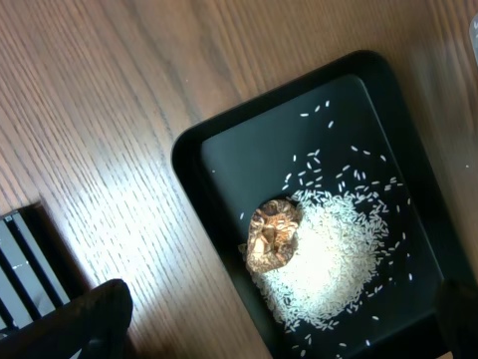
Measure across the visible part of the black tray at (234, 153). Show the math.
Physical span ≈ 19.4 cm
Opposite edges: (232, 279), (436, 185)
Apparent span = √((436 − 232)² + (279 − 185)²) = 225 px
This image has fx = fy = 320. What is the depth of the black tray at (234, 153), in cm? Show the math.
Depth = focal length × physical span / apparent span = 320 × 19.4 / 225 = 27.6 cm
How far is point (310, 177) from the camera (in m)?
0.293
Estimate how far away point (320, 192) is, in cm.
29.6
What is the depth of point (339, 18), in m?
0.285
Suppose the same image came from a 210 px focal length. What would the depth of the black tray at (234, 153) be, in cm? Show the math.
Depth = focal length × physical span / apparent span = 210 × 19.4 / 225 = 18.1 cm
